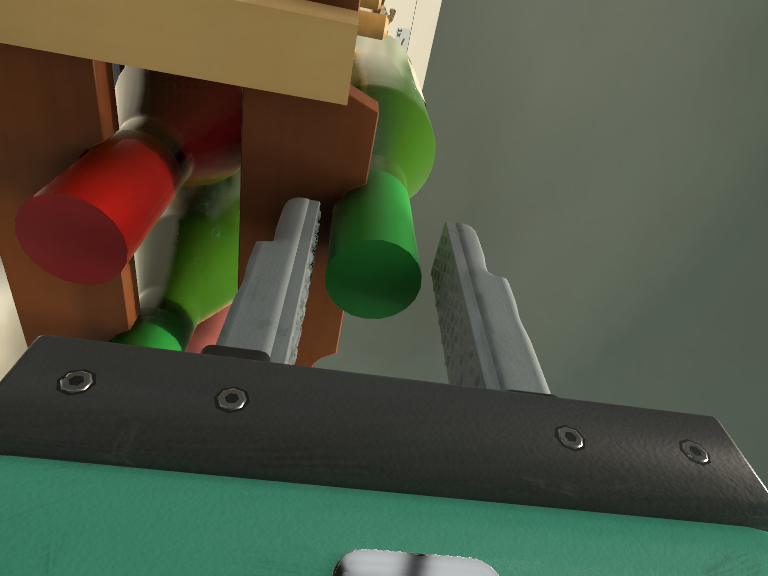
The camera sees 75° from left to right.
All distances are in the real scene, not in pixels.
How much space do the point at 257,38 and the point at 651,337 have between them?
3.462 feet

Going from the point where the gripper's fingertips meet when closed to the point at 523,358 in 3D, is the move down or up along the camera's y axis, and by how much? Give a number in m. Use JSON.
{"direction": "down", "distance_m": 0.032}

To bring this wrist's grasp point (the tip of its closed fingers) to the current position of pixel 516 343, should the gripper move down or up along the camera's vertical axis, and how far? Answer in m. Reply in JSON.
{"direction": "down", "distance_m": 0.029}

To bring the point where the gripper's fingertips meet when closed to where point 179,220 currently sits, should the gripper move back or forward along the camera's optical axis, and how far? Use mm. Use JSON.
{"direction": "forward", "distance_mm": 75}

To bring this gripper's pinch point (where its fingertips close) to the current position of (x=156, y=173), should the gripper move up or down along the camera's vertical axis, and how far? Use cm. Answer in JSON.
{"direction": "up", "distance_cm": 1.9}

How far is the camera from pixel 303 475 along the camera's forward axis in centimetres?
6.4

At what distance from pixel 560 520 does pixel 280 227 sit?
102mm

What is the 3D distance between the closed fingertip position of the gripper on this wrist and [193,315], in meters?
0.10

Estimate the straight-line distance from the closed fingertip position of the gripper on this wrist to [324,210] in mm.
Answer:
21

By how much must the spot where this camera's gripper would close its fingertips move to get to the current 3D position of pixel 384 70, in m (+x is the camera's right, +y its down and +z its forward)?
(0.002, -0.084, 0.069)

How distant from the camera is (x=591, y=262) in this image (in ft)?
2.92

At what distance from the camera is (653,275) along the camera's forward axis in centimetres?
90.9

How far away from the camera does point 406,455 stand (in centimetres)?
6.8

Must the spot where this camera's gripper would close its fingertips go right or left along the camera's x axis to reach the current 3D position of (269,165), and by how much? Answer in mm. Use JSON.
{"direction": "left", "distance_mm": 34}

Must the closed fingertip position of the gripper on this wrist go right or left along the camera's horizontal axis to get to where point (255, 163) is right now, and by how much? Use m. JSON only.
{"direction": "left", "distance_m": 0.038}

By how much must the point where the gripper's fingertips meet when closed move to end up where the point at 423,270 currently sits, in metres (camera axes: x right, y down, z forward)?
(0.072, -0.014, 0.723)

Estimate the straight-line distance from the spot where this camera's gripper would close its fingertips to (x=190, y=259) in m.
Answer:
0.11

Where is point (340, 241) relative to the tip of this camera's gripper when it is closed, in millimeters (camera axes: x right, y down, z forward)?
(-10, 3, -23)

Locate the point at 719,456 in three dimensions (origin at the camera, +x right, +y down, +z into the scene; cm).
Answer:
(5.3, 2.6, 7.9)

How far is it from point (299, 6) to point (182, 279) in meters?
0.14
